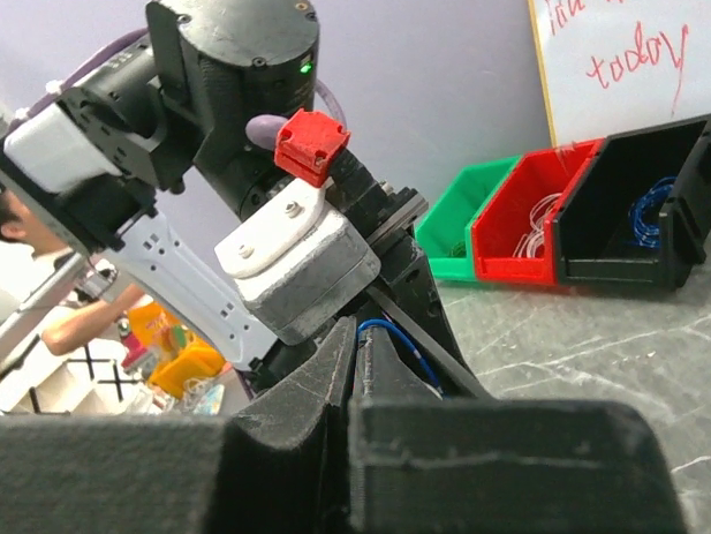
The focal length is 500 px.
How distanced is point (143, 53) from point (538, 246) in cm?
48.4

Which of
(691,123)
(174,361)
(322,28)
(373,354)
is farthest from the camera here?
(174,361)

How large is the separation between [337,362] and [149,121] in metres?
0.215

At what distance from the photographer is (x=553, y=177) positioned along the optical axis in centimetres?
62.8

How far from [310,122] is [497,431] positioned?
142 millimetres

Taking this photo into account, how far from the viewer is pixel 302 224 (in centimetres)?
15.8

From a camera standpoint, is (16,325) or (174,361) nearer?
(16,325)

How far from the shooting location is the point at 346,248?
0.506ft

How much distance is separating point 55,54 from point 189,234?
1.074ft

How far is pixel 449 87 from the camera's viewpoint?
0.723 m

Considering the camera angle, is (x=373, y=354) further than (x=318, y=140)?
No

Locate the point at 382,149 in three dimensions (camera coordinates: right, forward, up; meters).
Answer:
(0.042, 0.779, 0.183)

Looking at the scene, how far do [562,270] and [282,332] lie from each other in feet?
1.359

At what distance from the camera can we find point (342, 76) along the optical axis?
73.0 cm

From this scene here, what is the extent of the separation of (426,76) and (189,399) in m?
0.769

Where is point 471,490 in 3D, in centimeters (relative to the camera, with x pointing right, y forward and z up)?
(0.7, 3.0, -1.3)

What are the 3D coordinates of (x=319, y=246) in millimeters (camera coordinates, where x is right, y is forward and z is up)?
(-11, 151, 6)

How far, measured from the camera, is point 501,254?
622 mm

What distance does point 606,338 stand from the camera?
45.2cm

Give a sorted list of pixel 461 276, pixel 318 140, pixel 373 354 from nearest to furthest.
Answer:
pixel 373 354 → pixel 318 140 → pixel 461 276

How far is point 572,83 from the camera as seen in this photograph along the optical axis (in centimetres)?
62.2

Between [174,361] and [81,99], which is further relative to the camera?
[174,361]

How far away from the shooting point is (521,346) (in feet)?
1.710
